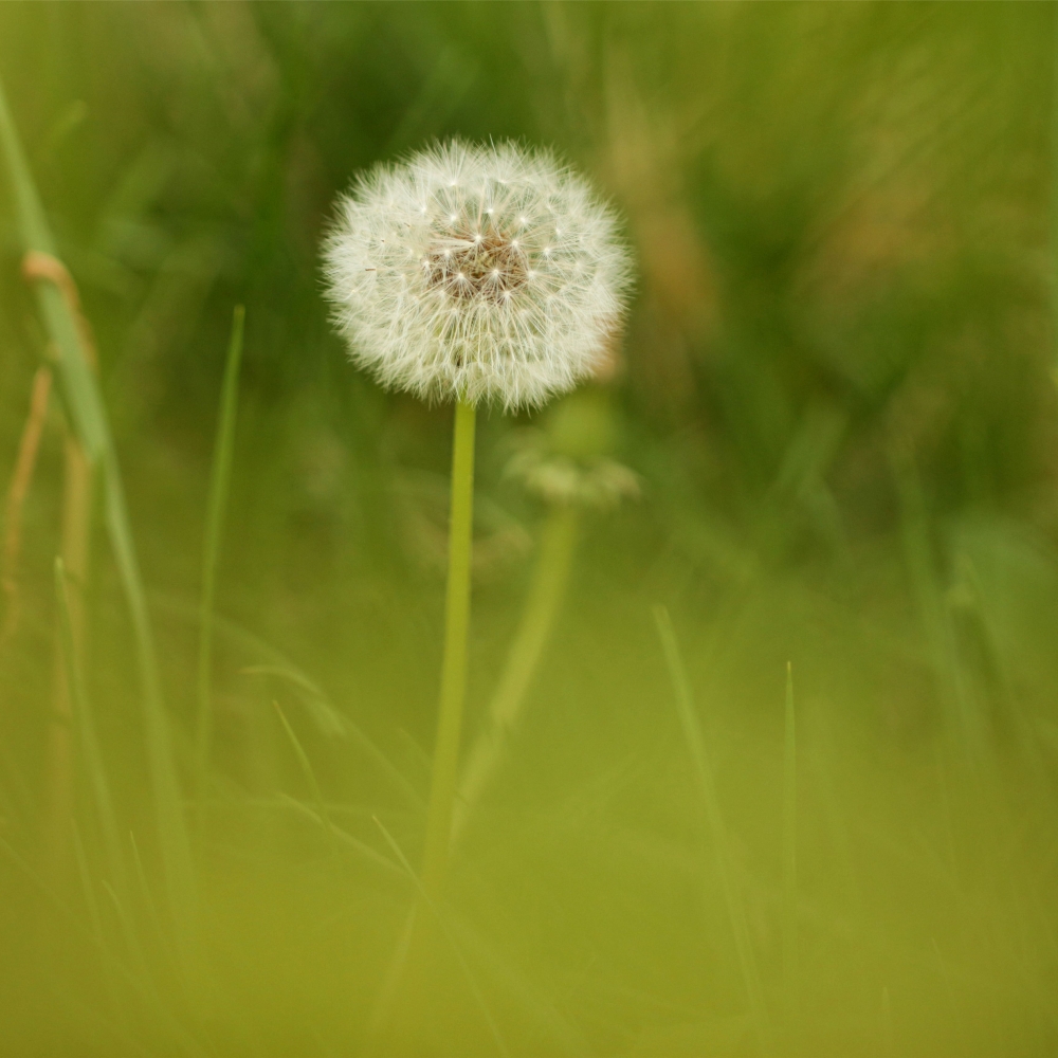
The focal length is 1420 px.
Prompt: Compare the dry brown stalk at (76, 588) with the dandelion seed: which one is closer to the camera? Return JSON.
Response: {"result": "dandelion seed"}

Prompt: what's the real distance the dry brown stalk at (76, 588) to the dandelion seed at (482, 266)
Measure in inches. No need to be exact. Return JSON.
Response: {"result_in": 4}

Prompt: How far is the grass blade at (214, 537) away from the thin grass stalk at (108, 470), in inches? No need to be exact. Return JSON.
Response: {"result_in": 1}

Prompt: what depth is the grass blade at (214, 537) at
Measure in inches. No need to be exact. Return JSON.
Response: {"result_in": 9}

